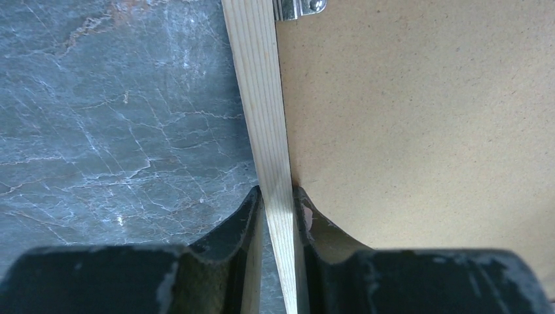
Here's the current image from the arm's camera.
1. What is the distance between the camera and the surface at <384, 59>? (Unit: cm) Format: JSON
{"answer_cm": 11.6}
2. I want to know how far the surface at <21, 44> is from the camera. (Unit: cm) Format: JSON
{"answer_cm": 10.4}
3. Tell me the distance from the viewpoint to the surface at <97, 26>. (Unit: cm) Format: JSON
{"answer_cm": 10.2}
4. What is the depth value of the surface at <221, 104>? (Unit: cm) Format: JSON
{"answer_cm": 12.7}
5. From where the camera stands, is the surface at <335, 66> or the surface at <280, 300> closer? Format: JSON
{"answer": "surface at <335, 66>"}
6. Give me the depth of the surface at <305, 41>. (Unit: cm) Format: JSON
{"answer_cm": 11.0}
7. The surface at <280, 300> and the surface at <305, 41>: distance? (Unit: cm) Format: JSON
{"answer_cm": 23.4}
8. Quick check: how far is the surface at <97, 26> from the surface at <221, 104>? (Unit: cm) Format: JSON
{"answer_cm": 5.3}
